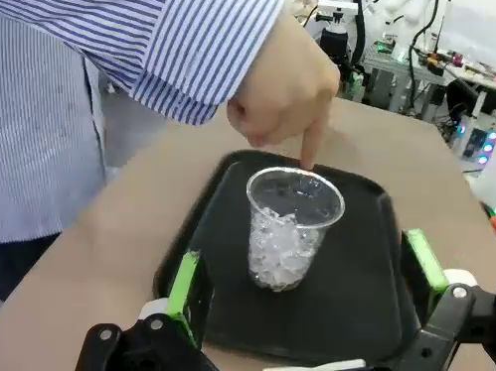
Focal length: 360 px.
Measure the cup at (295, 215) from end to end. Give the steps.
Real size ≈ 12.4 cm
Edge pixels: (294, 168), (297, 285)
Size in pixels = √((297 − 294)² + (285 − 168)²) = 117 px
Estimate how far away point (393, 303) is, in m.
0.378
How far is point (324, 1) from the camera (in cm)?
64.5
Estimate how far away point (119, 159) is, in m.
1.999
